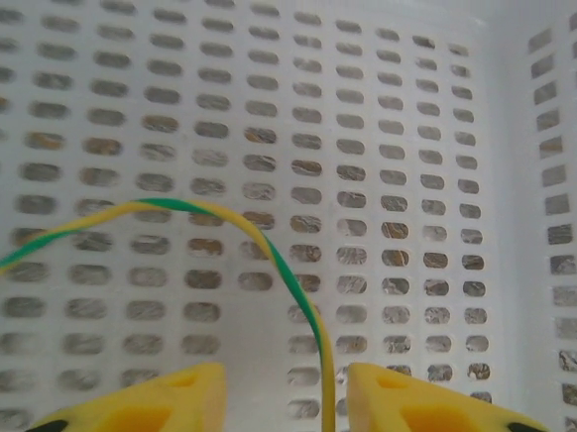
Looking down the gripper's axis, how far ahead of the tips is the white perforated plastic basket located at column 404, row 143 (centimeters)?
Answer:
7.1 centimeters
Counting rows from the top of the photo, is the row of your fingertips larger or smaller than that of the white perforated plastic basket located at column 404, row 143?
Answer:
larger
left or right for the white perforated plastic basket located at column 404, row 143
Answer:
right
